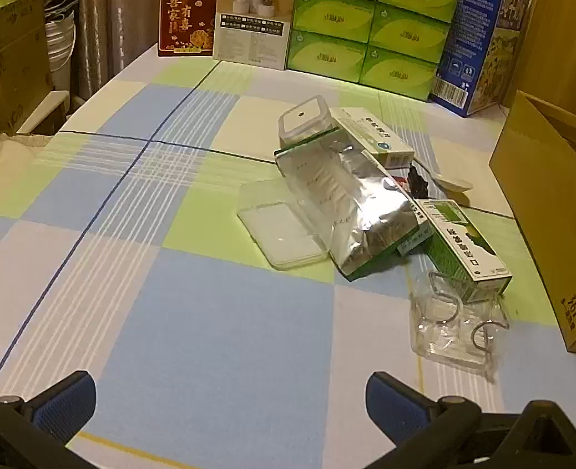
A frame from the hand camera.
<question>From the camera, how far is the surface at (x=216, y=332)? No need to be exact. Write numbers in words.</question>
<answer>twenty-eight centimetres</answer>
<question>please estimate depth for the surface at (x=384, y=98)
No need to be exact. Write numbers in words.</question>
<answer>sixty-eight centimetres</answer>
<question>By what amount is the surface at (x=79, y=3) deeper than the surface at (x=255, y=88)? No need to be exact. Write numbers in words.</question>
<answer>sixty-eight centimetres</answer>
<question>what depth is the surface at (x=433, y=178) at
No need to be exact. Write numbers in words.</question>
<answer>fifty centimetres</answer>
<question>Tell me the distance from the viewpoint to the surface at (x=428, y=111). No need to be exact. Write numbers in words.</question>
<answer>sixty-eight centimetres</answer>
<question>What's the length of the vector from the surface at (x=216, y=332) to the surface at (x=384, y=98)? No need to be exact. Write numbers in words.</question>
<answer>fifty-five centimetres</answer>
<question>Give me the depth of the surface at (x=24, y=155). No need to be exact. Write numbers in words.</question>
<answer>eighty-seven centimetres</answer>
